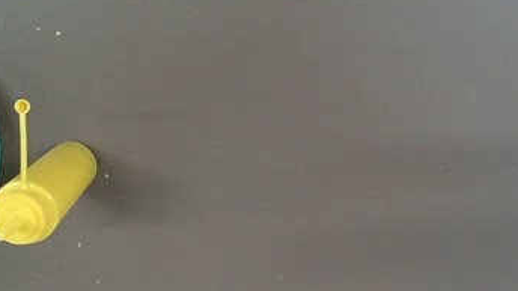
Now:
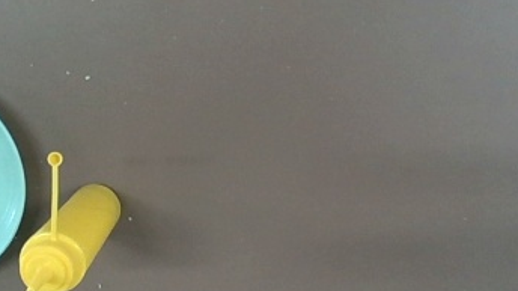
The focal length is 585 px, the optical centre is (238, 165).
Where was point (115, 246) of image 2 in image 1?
[92, 204]
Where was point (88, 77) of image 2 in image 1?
[58, 33]
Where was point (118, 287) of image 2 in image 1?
[97, 245]
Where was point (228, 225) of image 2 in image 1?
[204, 179]
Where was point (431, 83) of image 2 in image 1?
[403, 31]
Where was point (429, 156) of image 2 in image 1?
[404, 104]
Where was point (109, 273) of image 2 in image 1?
[87, 231]
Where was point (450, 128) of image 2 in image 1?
[424, 76]
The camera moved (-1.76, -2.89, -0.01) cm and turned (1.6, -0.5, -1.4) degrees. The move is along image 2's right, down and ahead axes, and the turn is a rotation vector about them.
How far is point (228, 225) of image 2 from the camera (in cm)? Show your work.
Same point in image 1: (204, 179)
Lens distortion: small
With the camera's turn undone = (204, 179) rotated by (-1.6, 0.5, 1.4) degrees = (209, 195)
Parallax in y = 195 - 225 = -30 px
Pixels from centre = 195 - 165 = 30 px
Depth = (focal length * move down - pixels from centre * move ahead) / parallax = (585 * (-2.89) - 30 * (-0.01)) / (-30) = (-1690.65 - (-0.3)) / (-30) = -1690.35 / (-30) = 56.3 cm
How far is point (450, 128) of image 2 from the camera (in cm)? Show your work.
Same point in image 1: (424, 76)
Lens distortion: small
With the camera's turn undone = (424, 76) rotated by (-1.6, 0.5, 1.4) degrees = (431, 97)
Parallax in y = 97 - 128 = -31 px
Pixels from centre = 97 - 165 = -68 px
Depth = (focal length * move down - pixels from centre * move ahead) / parallax = (585 * (-2.89) - (-68) * (-0.01)) / (-31) = (-1690.65 - 0.68) / (-31) = -1691.33 / (-31) = 54.6 cm
